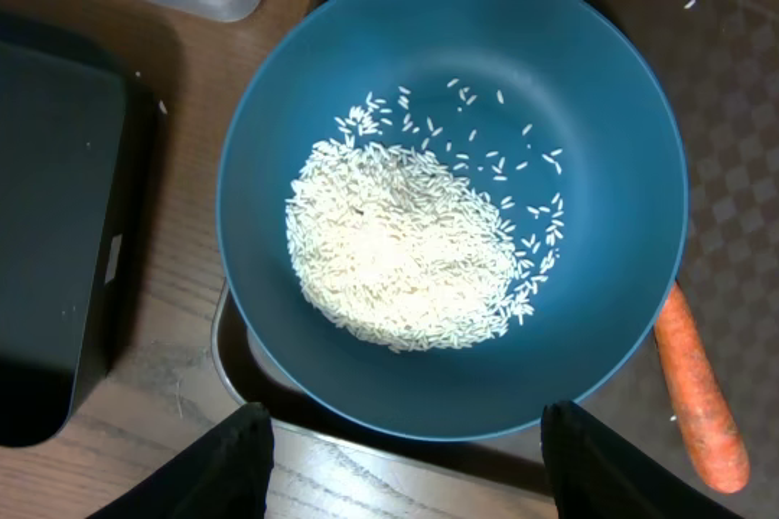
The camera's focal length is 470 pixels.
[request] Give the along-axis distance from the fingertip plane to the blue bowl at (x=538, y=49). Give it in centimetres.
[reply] 16.5 centimetres
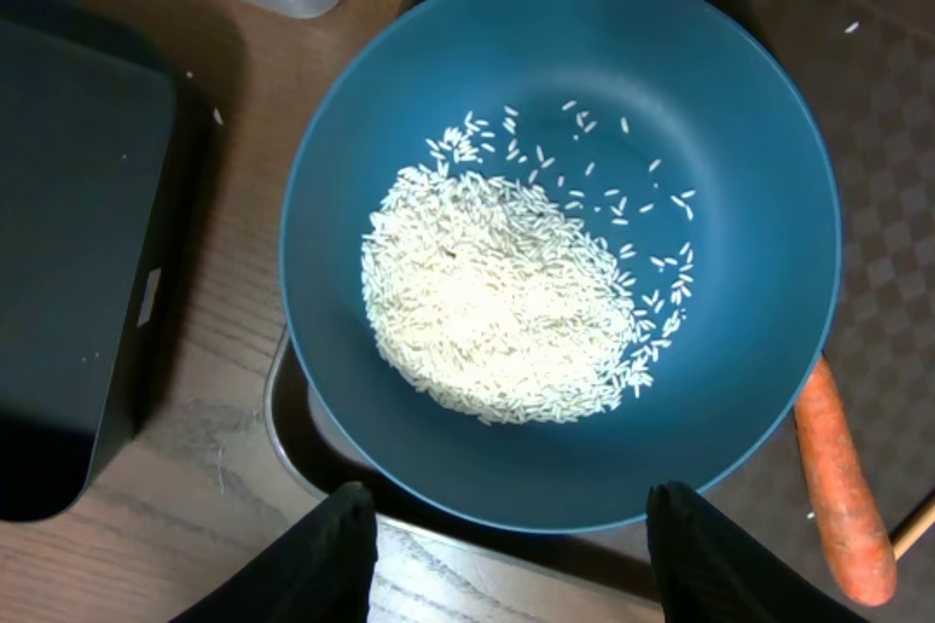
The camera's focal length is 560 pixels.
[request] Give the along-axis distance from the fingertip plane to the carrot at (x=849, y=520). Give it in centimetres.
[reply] 11.4 centimetres
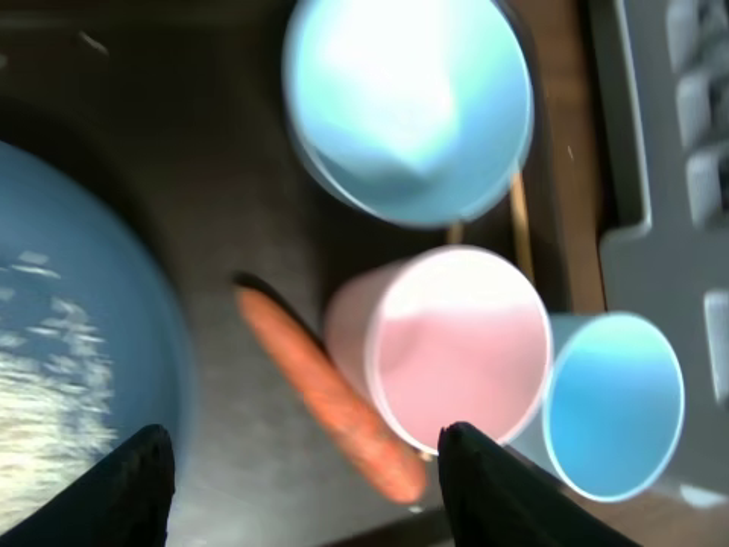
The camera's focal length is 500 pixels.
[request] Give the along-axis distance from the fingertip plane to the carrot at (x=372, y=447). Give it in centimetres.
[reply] 10.2 centimetres
